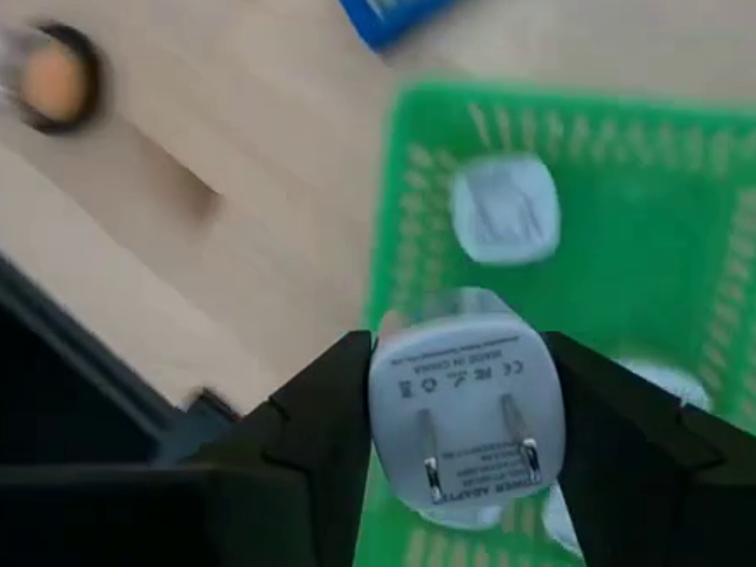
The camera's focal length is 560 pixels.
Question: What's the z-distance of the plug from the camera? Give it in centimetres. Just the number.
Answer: 8.1

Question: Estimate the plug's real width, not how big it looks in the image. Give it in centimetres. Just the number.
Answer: 2.8

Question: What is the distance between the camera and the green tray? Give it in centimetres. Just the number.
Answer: 17.9

